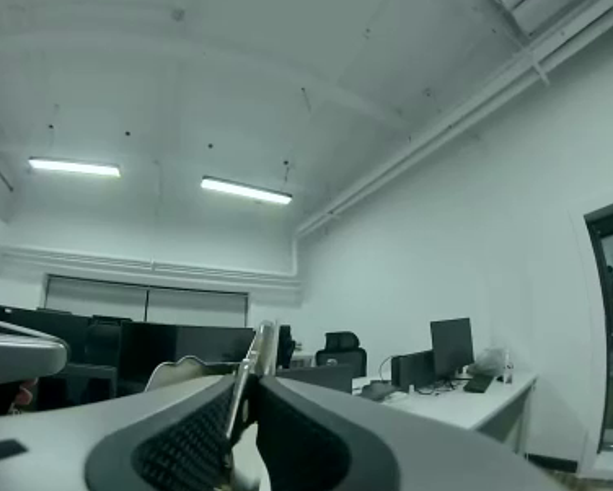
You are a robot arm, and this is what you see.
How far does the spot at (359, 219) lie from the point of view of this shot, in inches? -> approximately 146.2 in
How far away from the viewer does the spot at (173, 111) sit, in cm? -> approximately 238.6 cm
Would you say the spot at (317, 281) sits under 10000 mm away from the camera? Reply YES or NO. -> YES
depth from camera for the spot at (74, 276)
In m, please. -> approximately 2.842 m
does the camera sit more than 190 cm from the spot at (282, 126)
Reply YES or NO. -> YES
